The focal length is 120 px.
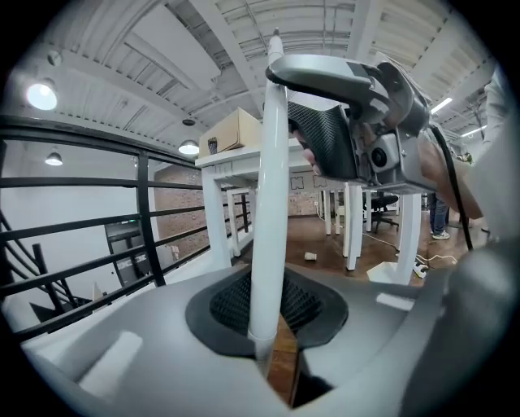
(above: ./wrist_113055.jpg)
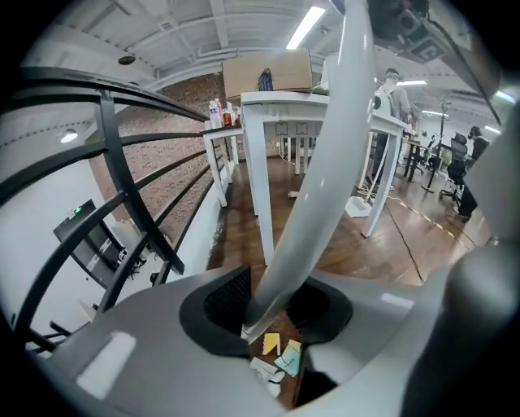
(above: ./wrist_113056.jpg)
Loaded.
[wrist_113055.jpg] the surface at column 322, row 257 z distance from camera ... 1.0 metres.
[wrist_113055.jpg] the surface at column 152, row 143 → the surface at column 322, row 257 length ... 5.1 metres.
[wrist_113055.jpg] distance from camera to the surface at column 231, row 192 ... 1.2 metres.
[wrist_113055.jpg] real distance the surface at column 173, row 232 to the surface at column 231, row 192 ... 4.7 metres.
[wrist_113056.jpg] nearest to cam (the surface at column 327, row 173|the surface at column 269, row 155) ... The surface at column 327, row 173.
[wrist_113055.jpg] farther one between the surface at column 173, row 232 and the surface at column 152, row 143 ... The surface at column 173, row 232.
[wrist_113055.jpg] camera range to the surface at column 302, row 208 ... 2.9 metres.
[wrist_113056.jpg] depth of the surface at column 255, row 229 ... 0.9 metres.
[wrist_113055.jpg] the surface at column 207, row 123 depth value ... 2.9 metres.
